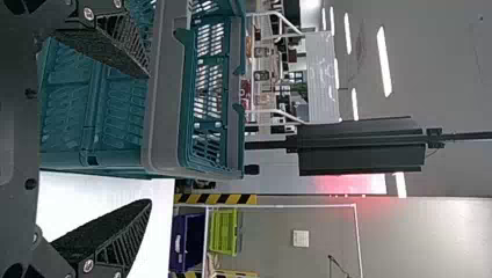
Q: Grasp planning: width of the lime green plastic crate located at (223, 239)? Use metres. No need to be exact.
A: 0.20
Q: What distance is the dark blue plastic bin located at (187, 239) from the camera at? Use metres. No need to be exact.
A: 1.88
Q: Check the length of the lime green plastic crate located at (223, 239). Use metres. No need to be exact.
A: 0.31
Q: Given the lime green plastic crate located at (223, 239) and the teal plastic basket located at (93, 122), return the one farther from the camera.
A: lime green plastic crate
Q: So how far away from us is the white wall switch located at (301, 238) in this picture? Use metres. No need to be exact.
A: 2.06
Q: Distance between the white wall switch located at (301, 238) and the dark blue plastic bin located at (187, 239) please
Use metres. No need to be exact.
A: 0.91
